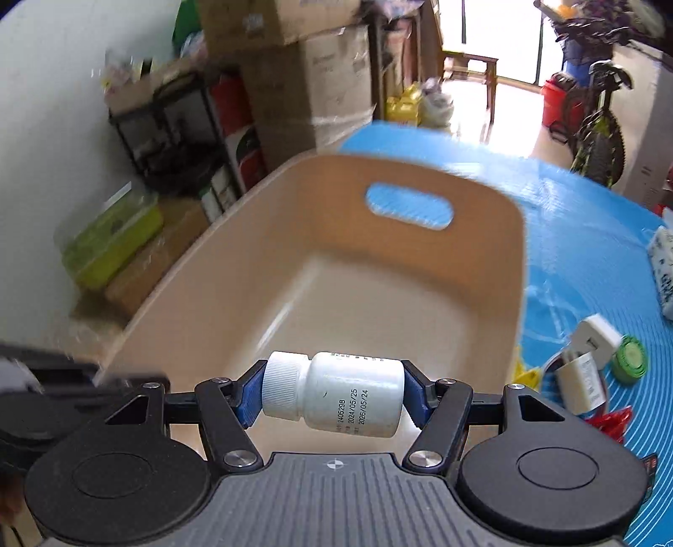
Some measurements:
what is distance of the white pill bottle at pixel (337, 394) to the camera 0.11 m
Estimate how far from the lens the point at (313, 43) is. 0.63 m
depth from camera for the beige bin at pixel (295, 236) 0.29 m
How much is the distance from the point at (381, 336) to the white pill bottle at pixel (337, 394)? 0.16 m
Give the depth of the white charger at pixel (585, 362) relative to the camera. 0.19 m
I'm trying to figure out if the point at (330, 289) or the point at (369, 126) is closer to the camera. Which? the point at (330, 289)
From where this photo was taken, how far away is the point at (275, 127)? 0.87 m
